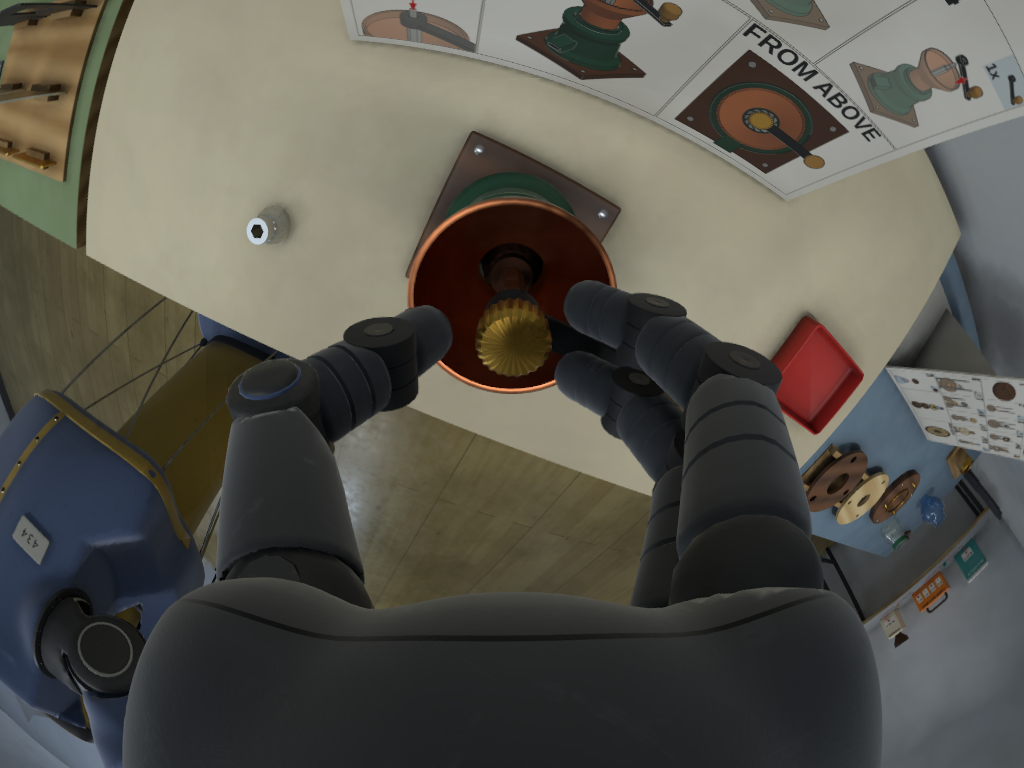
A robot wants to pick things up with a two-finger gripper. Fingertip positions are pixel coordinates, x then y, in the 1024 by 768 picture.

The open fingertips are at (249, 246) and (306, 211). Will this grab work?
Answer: Yes

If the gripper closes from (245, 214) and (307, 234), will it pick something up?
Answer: Yes

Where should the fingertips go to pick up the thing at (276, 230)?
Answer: [[266, 196], [283, 251]]

